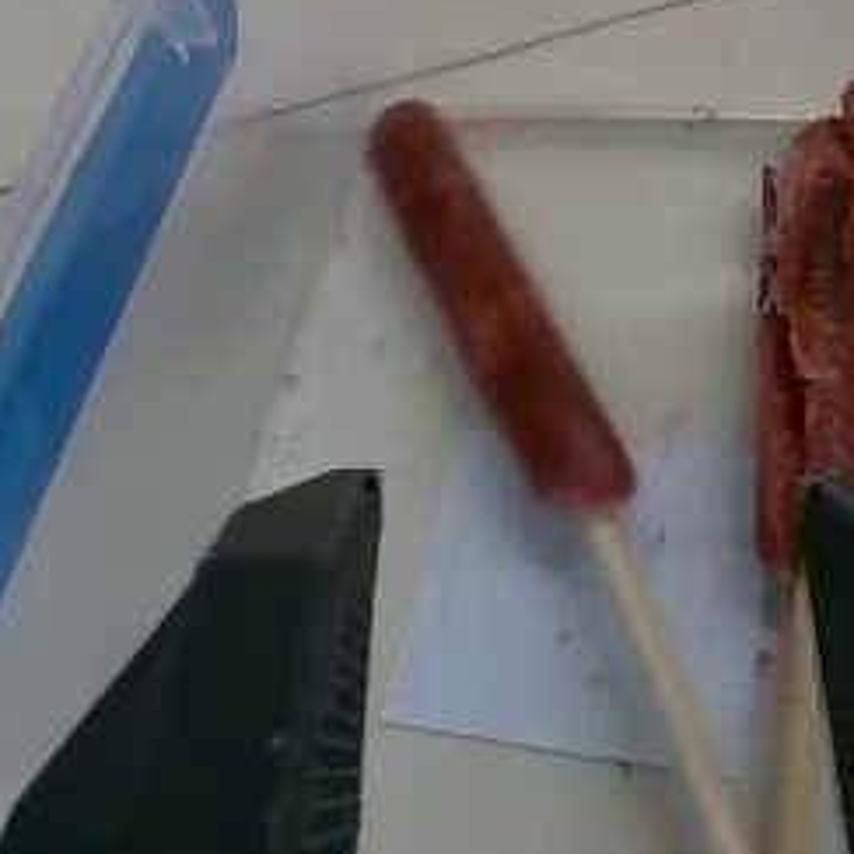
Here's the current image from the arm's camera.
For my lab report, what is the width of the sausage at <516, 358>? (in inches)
Around 0.6 inches.
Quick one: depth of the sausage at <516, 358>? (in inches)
Around 8.4 inches.
